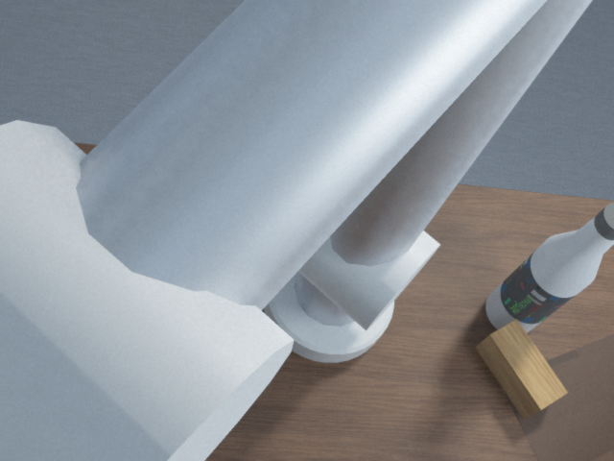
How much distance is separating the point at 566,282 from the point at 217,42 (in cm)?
59.1

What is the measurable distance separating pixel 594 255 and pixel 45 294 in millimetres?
624

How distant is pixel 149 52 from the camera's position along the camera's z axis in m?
1.978

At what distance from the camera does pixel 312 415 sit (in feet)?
2.665

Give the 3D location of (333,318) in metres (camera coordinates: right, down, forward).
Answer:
(0.027, 0.089, 0.805)

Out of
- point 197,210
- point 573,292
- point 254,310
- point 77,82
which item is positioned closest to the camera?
point 197,210

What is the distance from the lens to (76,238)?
0.239 metres

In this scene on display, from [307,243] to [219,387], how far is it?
6.6cm

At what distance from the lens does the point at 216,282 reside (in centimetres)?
25.0

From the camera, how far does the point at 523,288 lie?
32.52 inches

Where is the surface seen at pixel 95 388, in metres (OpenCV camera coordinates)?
(-0.058, 0.043, 0.219)

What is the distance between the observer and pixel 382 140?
0.270 metres

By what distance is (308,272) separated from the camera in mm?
730

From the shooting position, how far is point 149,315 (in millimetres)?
231

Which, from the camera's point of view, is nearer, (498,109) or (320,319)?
(498,109)

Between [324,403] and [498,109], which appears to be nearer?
[498,109]

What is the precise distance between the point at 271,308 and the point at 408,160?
0.305m

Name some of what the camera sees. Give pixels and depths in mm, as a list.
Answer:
- block [521,369]: 837 mm
